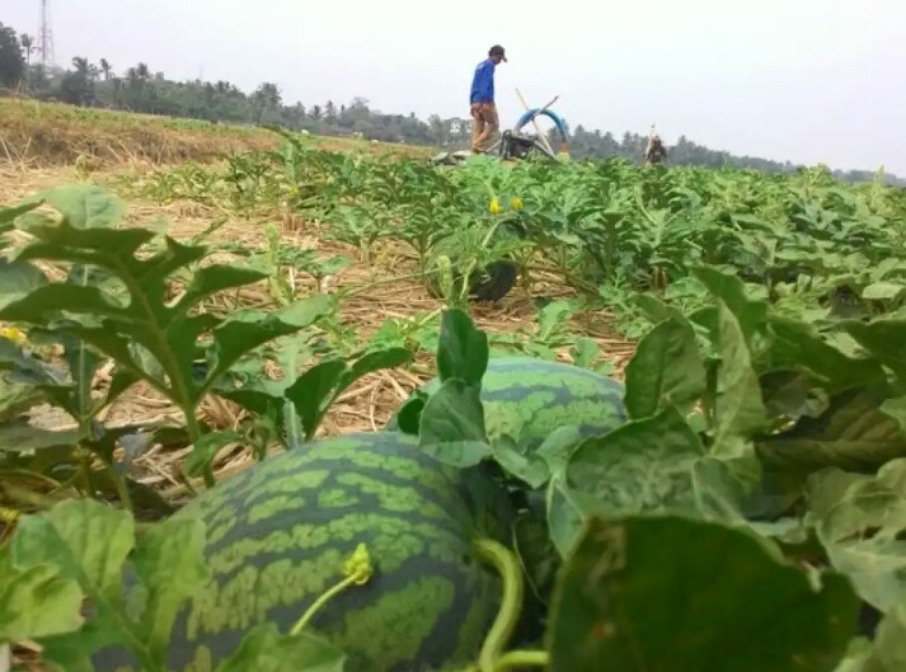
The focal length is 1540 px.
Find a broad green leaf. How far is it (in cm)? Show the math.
Location: (736, 399)
Endpoints: (726, 304), (745, 479)
Size in the image = √((745 − 726)² + (479 − 304)²) = 176 px
Actual size ≈ 12.4 cm
Distance from the camera = focal length × actual size / size in the image = 1540 × 12.4 / 176 = 108.5 cm
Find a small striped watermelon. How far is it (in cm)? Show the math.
Location: (544, 398)
Endpoints: (394, 416), (623, 405)
Size in the image = √((623 − 394)² + (416 − 405)²) = 229 px
Actual size ≈ 21.5 cm
Distance from the camera = focal length × actual size / size in the image = 1540 × 21.5 / 229 = 144.6 cm
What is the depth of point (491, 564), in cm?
119.4
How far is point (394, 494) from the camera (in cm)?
122.7
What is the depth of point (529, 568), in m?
1.16
